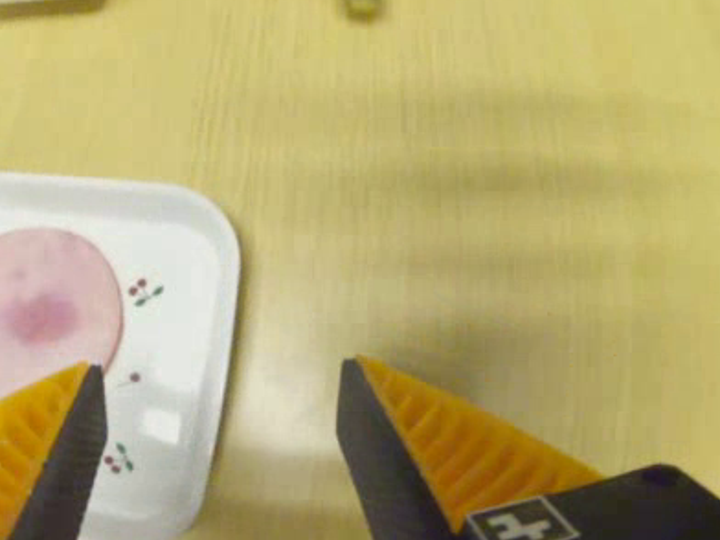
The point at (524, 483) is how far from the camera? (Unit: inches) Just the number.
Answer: 4
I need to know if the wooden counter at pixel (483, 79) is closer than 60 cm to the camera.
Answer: yes
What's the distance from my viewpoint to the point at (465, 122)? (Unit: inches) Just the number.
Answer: 9
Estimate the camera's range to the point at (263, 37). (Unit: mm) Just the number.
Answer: 242
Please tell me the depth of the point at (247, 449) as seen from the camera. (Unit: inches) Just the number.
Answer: 8
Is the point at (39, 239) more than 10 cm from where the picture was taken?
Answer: yes
